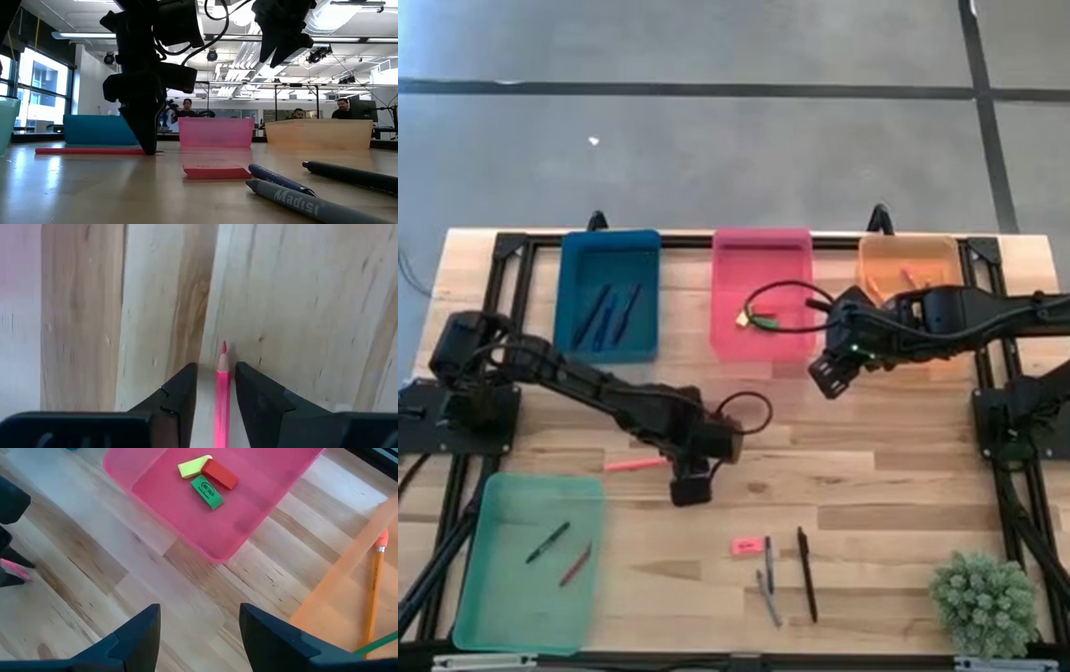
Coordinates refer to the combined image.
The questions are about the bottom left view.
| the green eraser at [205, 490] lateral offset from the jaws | right by 2.3cm |
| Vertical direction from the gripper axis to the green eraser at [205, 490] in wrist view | up |
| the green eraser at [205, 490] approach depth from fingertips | 22.8cm |
